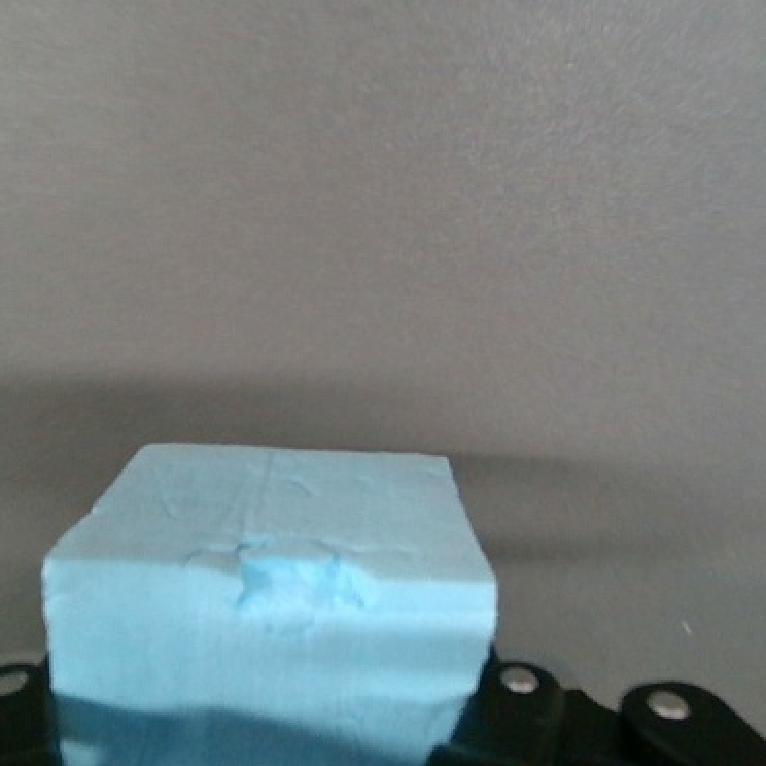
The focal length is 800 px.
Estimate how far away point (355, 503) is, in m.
0.12
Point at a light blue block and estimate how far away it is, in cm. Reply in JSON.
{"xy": [270, 620], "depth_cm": 9.8}
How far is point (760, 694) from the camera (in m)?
0.22
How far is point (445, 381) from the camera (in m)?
0.21
